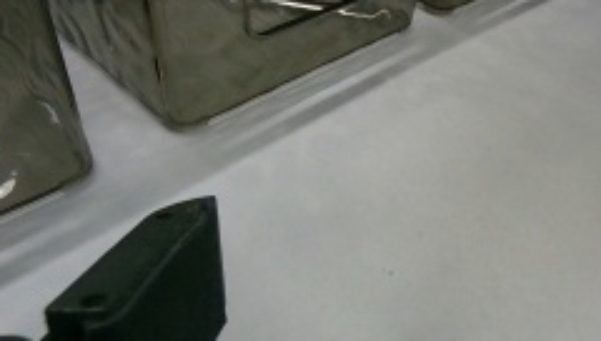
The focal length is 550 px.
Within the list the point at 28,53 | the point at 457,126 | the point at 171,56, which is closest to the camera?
the point at 28,53

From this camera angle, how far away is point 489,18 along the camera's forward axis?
0.312 m

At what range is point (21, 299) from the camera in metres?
0.170

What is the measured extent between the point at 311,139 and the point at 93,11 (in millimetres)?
97

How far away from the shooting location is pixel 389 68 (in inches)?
10.50

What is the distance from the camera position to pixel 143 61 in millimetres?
212

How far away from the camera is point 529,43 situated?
0.965 ft

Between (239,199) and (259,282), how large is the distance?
3.7 cm

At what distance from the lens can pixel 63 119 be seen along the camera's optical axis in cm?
18.6

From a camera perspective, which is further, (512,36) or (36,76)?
(512,36)

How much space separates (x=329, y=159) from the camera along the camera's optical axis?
21.8 cm

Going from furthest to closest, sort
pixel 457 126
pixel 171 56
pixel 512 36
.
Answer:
pixel 512 36, pixel 457 126, pixel 171 56

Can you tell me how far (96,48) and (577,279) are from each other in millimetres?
212

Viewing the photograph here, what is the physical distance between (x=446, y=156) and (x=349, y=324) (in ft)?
0.297

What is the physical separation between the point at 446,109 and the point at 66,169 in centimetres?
15.6

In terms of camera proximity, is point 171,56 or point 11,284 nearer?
point 11,284

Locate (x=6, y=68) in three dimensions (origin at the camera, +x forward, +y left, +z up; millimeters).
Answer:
(163, 80, 28)

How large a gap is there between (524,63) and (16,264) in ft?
0.799

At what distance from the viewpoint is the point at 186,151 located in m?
0.218

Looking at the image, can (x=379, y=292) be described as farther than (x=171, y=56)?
No

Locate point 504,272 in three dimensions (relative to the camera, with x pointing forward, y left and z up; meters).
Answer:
(0.179, -0.071, -0.035)

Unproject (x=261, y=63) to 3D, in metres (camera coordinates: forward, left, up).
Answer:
(0.230, 0.015, 0.044)

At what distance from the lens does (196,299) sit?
0.289 feet
